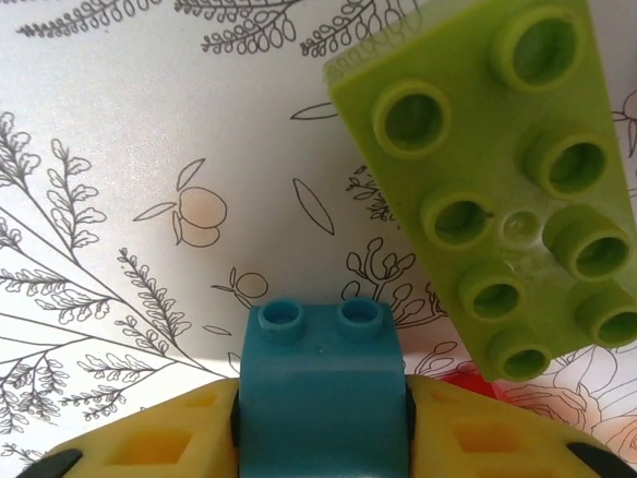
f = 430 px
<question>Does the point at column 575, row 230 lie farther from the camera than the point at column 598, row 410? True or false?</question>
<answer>False.</answer>
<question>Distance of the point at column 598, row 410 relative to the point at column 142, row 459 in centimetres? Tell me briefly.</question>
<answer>Roughly 11.6 centimeters.</answer>
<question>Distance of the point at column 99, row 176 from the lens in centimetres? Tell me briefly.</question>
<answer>Looks like 7.9 centimeters.</answer>
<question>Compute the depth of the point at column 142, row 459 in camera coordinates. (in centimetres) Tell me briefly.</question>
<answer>About 7.0 centimeters from the camera.</answer>
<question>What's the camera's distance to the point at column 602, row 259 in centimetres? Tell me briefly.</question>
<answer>Depth: 6.5 centimeters.</answer>
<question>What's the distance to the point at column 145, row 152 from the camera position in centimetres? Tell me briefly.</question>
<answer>About 7.6 centimeters.</answer>
